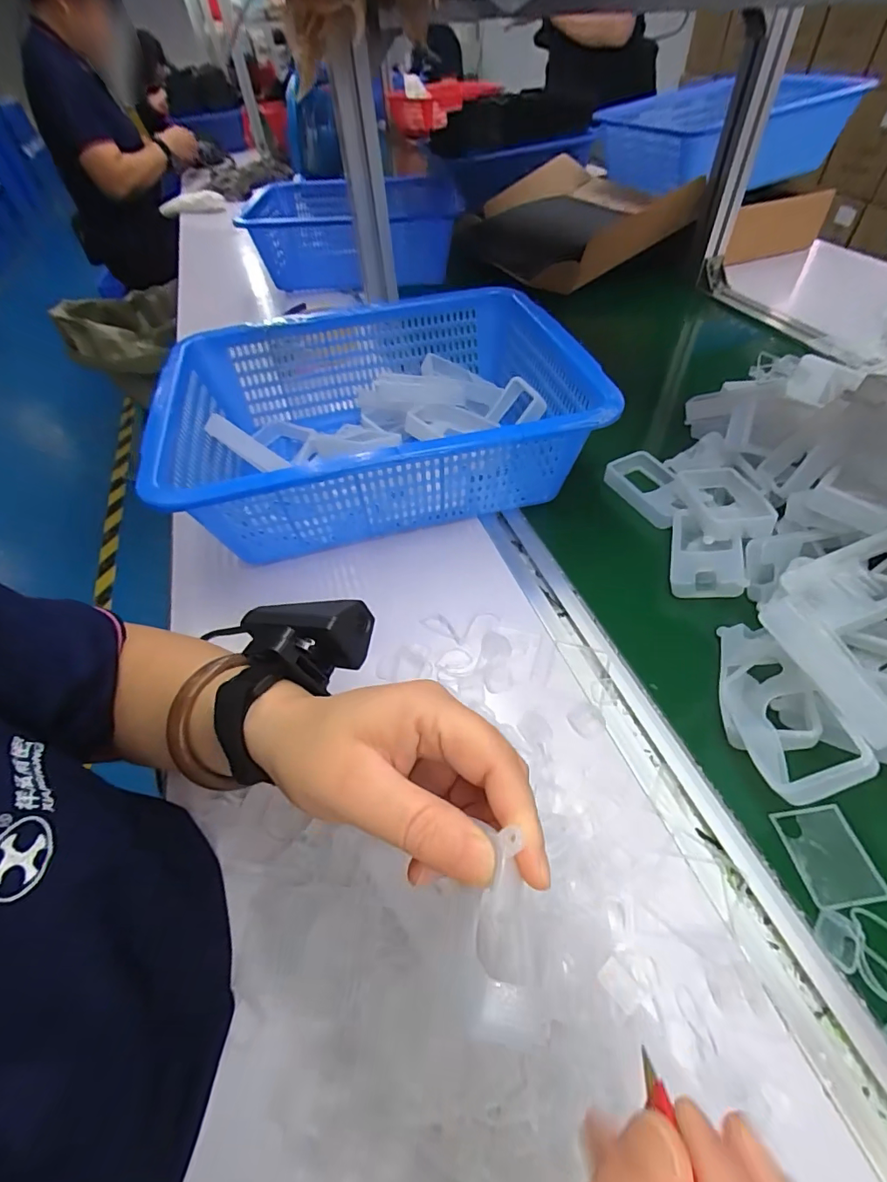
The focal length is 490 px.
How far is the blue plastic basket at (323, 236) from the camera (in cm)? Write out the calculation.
Opposite edges: (235, 217), (460, 212)
Physical span: about 43.6 cm
Apparent span = sqrt((460 - 235)^2 + (217 - 212)^2) = 225 px
Distance from the camera = focal length * physical span / apparent span = 490 * 43.6 / 225 = 95.0 cm
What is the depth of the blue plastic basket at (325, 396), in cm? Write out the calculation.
Opposite edges: (134, 488), (620, 390)
Physical span: about 50.8 cm
Apparent span = sqrt((620 - 134)^2 + (488 - 390)^2) = 496 px
Distance from the camera = focal length * physical span / apparent span = 490 * 50.8 / 496 = 50.2 cm
